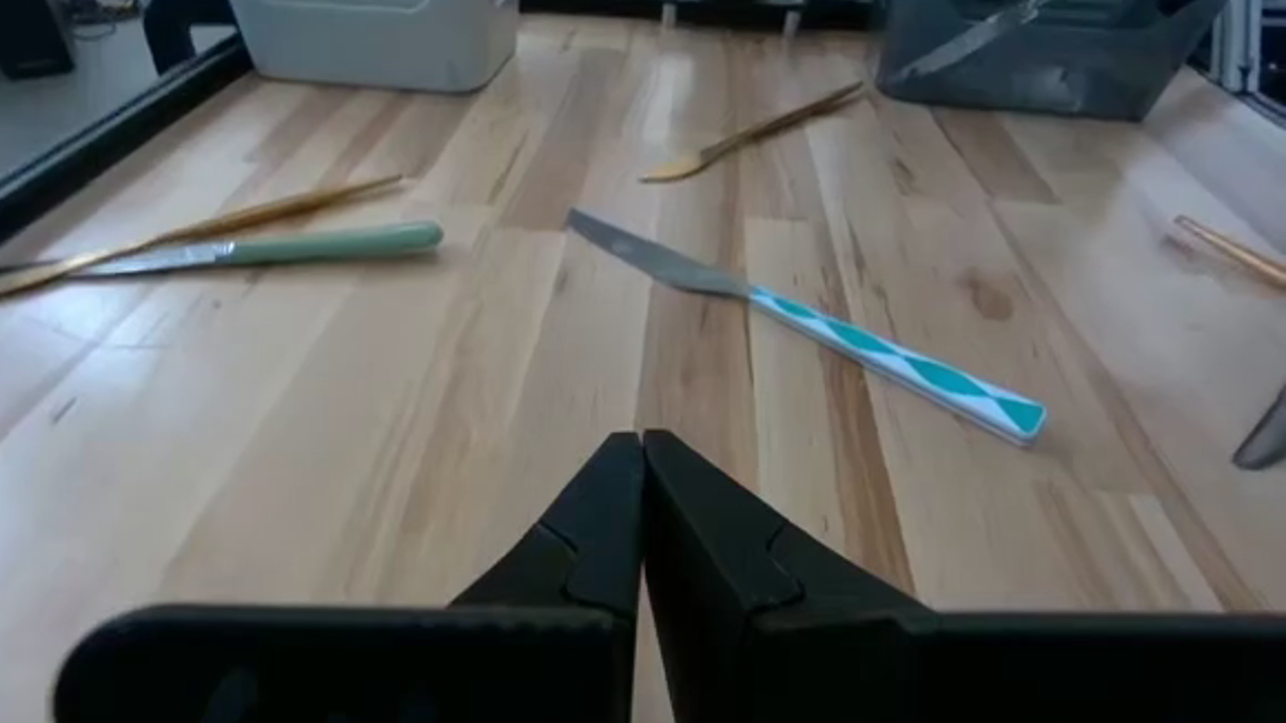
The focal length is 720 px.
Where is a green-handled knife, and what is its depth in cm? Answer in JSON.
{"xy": [998, 409], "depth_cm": 25.6}
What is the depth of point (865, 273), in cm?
34.0
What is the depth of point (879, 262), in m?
0.347
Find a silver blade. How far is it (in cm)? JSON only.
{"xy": [681, 271], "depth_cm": 34.0}
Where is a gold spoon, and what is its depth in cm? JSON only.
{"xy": [692, 165], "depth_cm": 42.6}
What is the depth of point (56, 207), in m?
0.382
